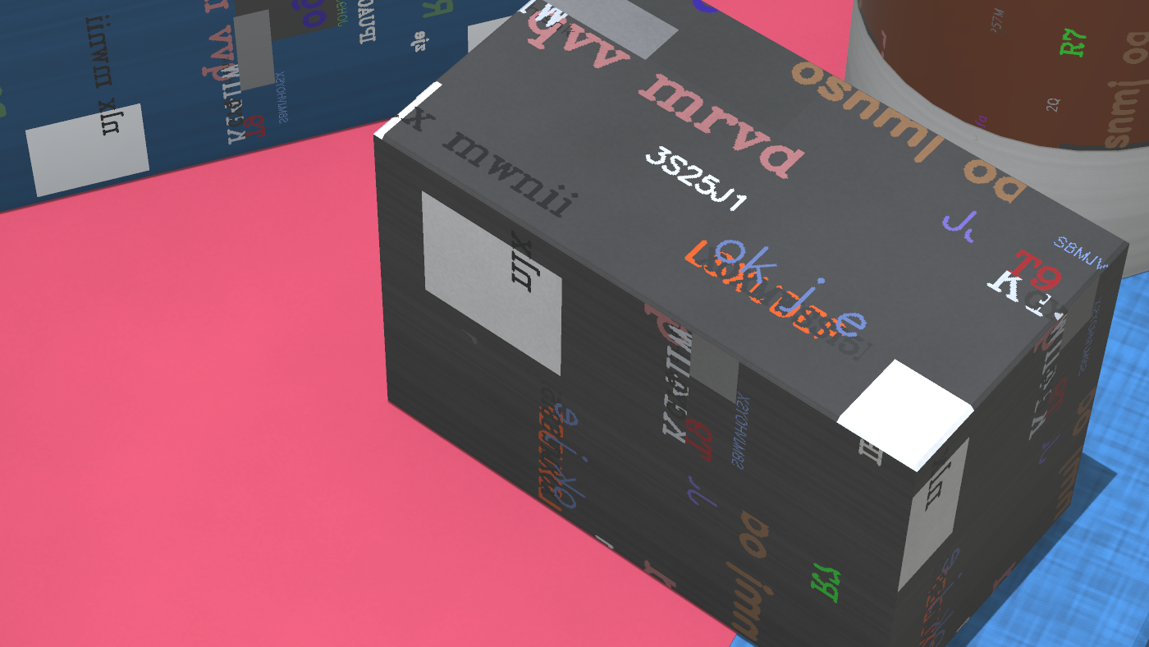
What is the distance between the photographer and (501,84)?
1.855ft

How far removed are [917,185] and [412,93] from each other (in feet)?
0.49

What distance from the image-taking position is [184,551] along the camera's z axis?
595mm

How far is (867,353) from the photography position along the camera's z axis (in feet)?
1.73

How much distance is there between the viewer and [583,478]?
58.5cm

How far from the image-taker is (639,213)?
0.55 meters

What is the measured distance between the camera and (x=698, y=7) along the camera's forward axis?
0.58m

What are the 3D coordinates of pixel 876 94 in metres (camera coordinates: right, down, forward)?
(0.061, -0.047, 0.634)

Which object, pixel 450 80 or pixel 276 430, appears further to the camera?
pixel 276 430

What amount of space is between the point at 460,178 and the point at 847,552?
0.10m

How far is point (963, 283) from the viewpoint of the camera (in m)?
0.54

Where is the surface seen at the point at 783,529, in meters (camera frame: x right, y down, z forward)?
(0.037, 0.036, 0.550)

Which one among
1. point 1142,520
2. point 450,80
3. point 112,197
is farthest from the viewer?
point 112,197

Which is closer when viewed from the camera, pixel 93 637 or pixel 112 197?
pixel 93 637

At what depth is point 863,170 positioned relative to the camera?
21.77 inches

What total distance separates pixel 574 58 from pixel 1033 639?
13.9cm

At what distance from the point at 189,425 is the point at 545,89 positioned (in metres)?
0.11

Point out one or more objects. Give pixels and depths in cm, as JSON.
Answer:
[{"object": "box", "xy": [739, 318], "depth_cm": 53.1}]
